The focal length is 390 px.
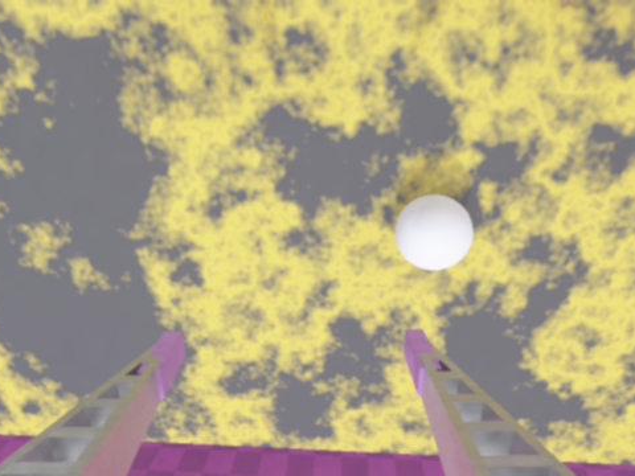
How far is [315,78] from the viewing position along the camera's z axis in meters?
0.290

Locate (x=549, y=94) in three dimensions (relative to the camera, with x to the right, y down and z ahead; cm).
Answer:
(17.2, -10.6, 28.4)

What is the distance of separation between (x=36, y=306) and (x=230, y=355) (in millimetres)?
188

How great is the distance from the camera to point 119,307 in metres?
0.361

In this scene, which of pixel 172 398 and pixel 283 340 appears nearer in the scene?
pixel 283 340

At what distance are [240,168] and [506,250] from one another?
232mm

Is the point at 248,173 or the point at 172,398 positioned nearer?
the point at 248,173

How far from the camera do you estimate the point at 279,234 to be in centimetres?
33.0

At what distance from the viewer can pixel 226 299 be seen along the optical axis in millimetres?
352

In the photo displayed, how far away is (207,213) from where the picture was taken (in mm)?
328

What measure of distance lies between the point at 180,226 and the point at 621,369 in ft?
1.371

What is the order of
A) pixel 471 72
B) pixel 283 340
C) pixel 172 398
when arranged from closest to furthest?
pixel 471 72 → pixel 283 340 → pixel 172 398

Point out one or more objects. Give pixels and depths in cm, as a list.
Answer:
- ball (434,232): 26.4 cm

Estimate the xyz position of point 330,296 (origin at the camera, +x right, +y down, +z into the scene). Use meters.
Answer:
(0.011, 0.053, 0.345)

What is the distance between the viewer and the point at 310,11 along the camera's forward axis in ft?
0.906

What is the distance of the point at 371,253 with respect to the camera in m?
0.330

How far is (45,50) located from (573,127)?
40.5 cm

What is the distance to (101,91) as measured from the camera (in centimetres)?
30.2
